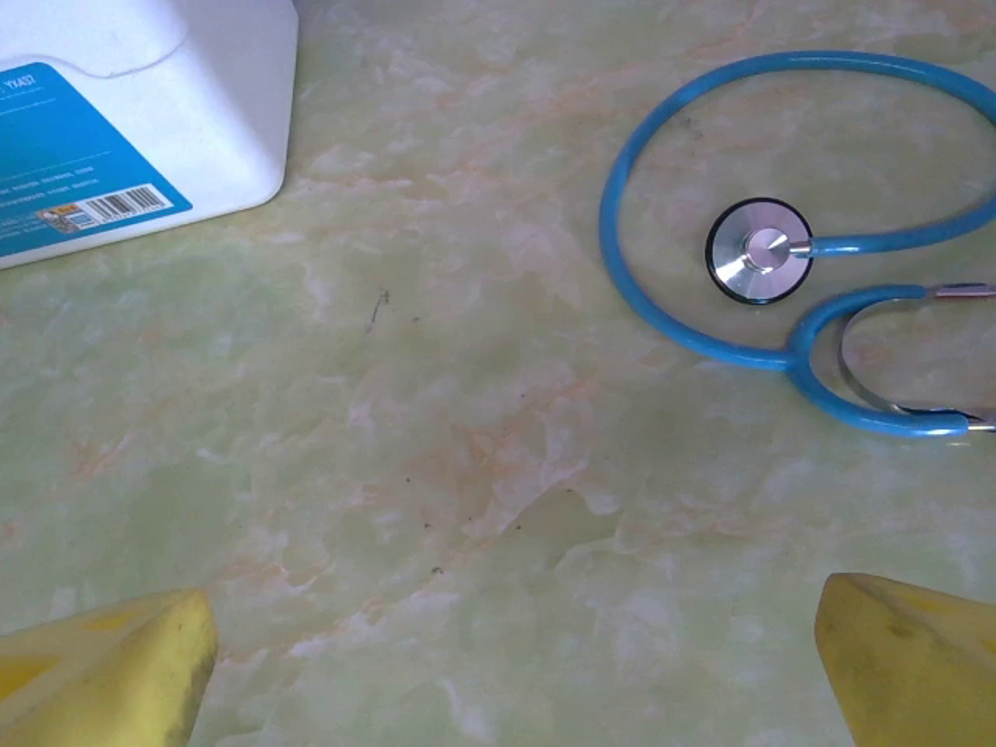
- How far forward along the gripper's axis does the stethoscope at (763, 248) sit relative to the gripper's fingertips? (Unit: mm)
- approximately 184mm
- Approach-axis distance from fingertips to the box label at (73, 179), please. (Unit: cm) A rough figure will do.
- approximately 26cm
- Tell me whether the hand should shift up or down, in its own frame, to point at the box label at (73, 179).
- up
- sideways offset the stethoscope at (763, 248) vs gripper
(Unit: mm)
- right by 108mm
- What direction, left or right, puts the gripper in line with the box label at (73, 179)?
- left
